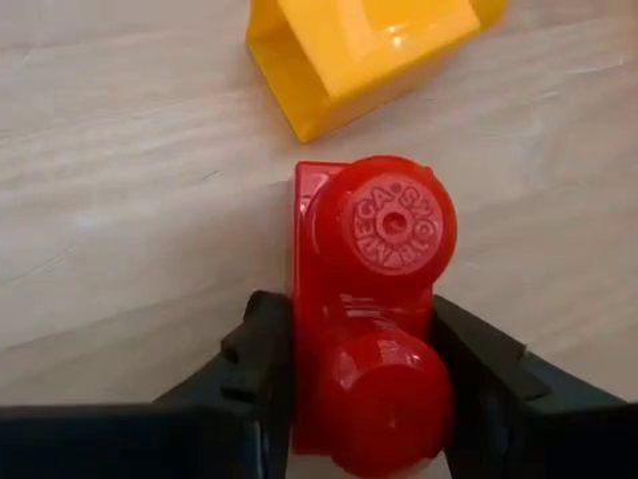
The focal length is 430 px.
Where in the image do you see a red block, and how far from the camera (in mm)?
[370, 319], 85 mm

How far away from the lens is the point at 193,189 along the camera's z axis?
10.1cm

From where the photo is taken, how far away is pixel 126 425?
34mm

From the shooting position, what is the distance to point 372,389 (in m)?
0.07

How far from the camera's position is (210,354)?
101 mm

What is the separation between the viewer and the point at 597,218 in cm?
12.4

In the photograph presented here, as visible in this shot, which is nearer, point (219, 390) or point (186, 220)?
point (219, 390)

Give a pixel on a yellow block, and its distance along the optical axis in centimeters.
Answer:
(348, 53), 7.8 centimeters

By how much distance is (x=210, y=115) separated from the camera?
103 millimetres

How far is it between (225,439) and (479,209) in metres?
0.10

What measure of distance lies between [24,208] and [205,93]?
48mm

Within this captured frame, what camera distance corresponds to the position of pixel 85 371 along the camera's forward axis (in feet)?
0.31

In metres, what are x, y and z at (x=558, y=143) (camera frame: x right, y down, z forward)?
(0.068, -0.027, 0.122)

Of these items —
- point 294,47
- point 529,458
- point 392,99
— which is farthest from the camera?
point 392,99

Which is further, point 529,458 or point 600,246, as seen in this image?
point 600,246

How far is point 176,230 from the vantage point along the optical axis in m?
0.10

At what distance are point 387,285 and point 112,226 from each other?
0.06 m

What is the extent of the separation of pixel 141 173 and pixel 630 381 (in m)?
0.14

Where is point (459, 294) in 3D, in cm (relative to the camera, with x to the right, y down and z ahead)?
(3.7, 1.5, 11.4)
